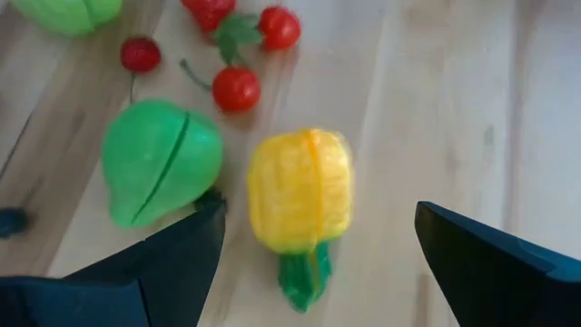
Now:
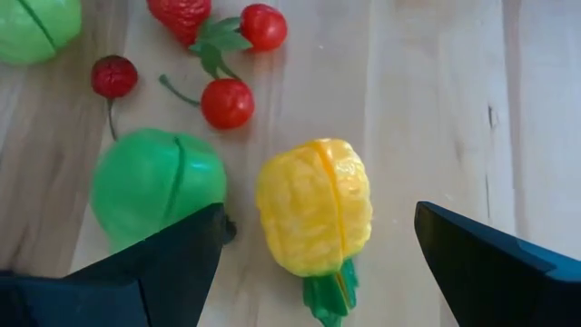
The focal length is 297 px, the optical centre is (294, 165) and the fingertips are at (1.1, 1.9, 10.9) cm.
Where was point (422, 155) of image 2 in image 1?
[415, 158]
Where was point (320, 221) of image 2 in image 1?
[299, 200]
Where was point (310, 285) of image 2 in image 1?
[285, 263]
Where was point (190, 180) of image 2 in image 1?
[188, 148]
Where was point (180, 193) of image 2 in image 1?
[178, 157]
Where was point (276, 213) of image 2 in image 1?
[260, 189]
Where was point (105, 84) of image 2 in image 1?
[131, 59]
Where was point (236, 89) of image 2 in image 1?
[245, 77]
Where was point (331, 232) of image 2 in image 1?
[309, 213]
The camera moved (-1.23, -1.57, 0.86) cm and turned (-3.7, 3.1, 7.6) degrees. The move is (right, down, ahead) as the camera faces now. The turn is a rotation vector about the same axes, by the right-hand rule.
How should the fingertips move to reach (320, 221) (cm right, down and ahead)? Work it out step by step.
In image 1: (299, 200)
Lens distortion: small
Corrected for the turn = (299, 200) rotated by (3.7, -3.1, -7.6) degrees = (286, 181)
Shift in y = 181 - 221 = -40 px
Pixels from centre = 181 - 165 = 16 px
Depth = (focal length · move down - pixels from centre · move ahead) / shift = (297 · (-1.57) - 16 · 0.86) / (-40) = (-466.29 - 13.76) / (-40) = -480.05 / (-40) = 12.0 cm
Right of the camera = (x - centre x) · depth / focal length = (320 - 294) · 12.0 / 297 = 1.1 cm
Down from the camera = (y - centre y) · depth / focal length = (221 - 165) · 12.0 / 297 = 2.3 cm
Offset = (right, down, depth) - fingertips = (1.1, 2.3, 12.0) - (1.1, 1.9, 10.9) = (0.0, 0.4, 1.1) cm
Would the fingertips close on that exact spot? maybe
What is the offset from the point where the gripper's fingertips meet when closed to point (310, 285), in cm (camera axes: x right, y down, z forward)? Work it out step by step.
In image 1: (285, 263)
Lens distortion: small
Corrected for the turn = (285, 263) rotated by (3.7, -3.1, -7.6) degrees = (281, 244)
Shift in y = 244 - 285 = -41 px
Pixels from centre = 244 - 165 = 79 px
Depth = (focal length · move down - pixels from centre · move ahead) / shift = (297 · (-1.57) - 79 · 0.86) / (-41) = (-466.29 - 67.94) / (-41) = -534.23 / (-41) = 13.0 cm
Right of the camera = (x - centre x) · depth / focal length = (310 - 294) · 13.0 / 297 = 0.7 cm
Down from the camera = (y - centre y) · depth / focal length = (285 - 165) · 13.0 / 297 = 5.3 cm
Offset = (right, down, depth) - fingertips = (0.7, 5.3, 13.0) - (1.1, 1.9, 10.9) = (-0.4, 3.4, 2.1) cm
Would the fingertips close on that exact spot? no
